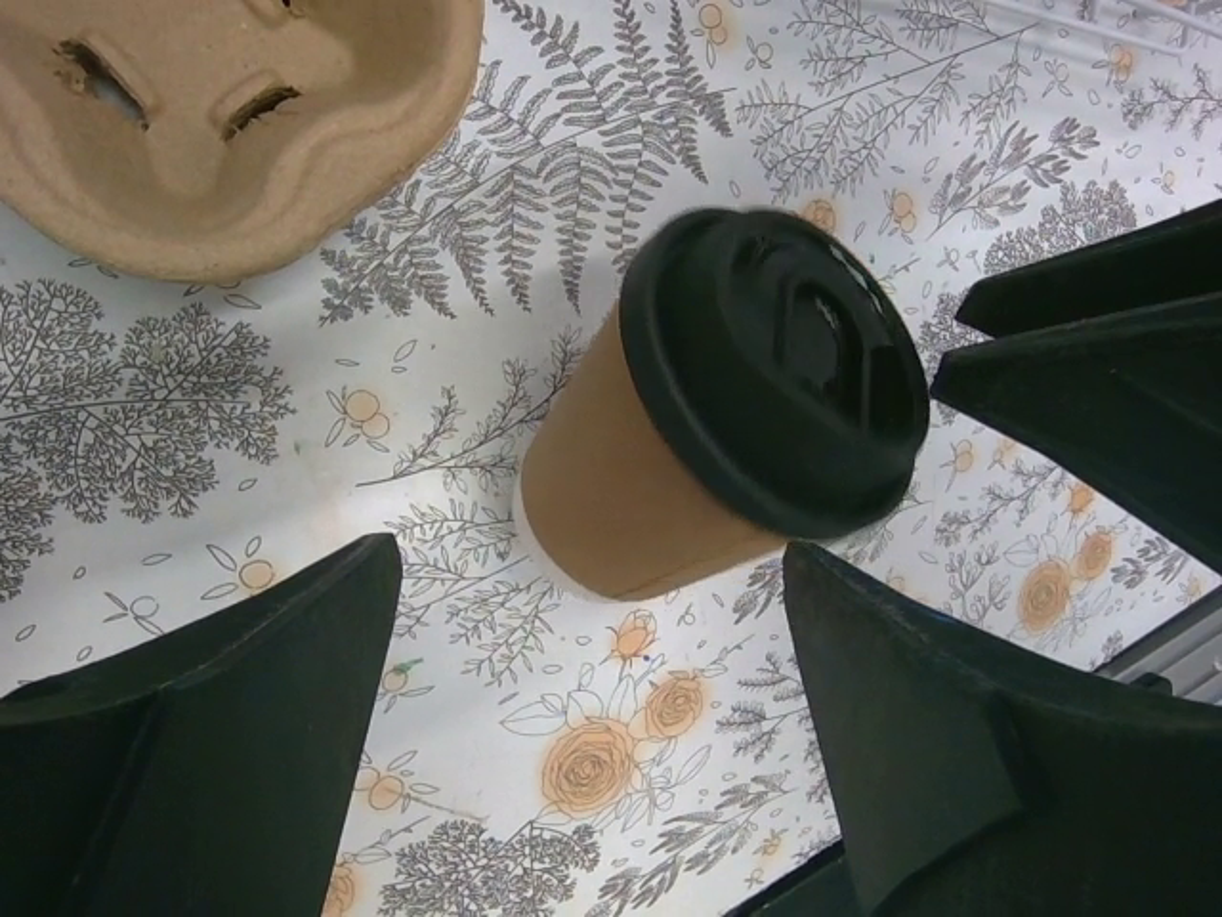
Does the black lid measure less than 59 mm from side to side? (yes/no) no
farther from camera: the table cloth or the black lid? the table cloth
what depth is the cup at about 157 mm
